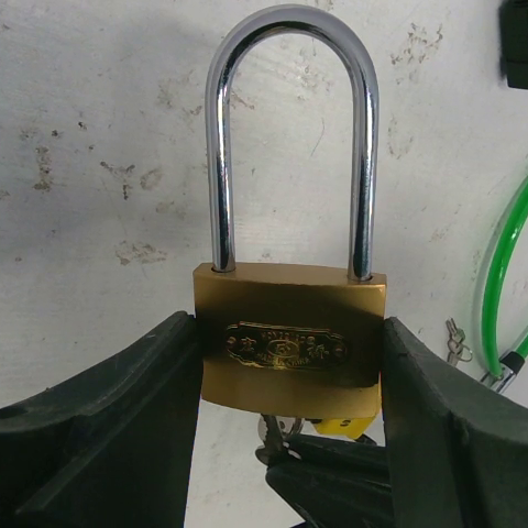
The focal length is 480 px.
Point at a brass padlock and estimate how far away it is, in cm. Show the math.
Location: (287, 316)
Opposite edges: (211, 212), (373, 212)
Span in the image = 373 - 211 = 162 px
Physical span ≈ 4.6 cm
Depth = focal length · physical span / span in the image = 480 · 4.6 / 162 = 13.6 cm
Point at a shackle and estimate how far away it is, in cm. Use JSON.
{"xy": [330, 28], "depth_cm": 12.0}
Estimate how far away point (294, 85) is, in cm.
21.0
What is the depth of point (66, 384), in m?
0.089
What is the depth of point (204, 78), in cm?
18.5
